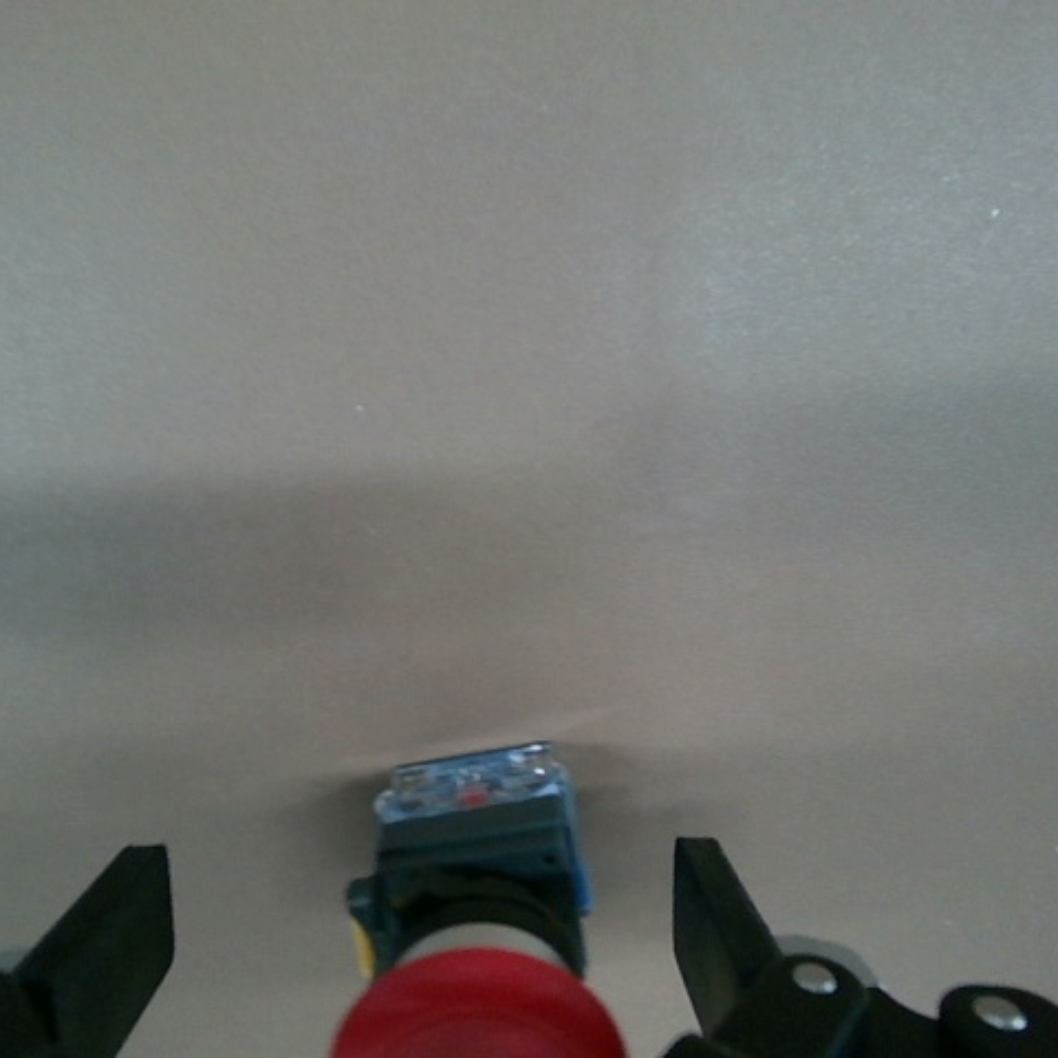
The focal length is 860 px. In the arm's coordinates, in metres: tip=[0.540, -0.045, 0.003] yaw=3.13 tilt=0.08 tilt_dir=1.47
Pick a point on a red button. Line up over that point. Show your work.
Red button: at (481, 1019)
Going straight down, the gripper lands at: (427, 861)
Gap right in the picture: about 0.011 m
Gap up in the picture: about 0.011 m (measured parallel to the ground, though from here the point appears below the landing spot)
Picture right, in the arm's axes = (cos(yaw), sin(yaw)) = (cos(3.13), sin(3.13)) = (-1.000, 0.012)
Picture up, in the arm's axes = (-sin(yaw), cos(yaw)) = (-0.012, -1.000)
Move = gap right * picture right + gap up * picture up = 0.011 * (-1.000, 0.012) + 0.011 * (-0.012, -1.000) = (-0.011, -0.011) m
Target = tip + move = (0.540, -0.045) + (-0.011, -0.011) = (0.529, -0.056) m
Distance to move = sqrt((-0.011)^2 + (-0.011)^2) = 0.016 m
Already lined up (within 0.02 m)? 0.016 < 0.02, so yes
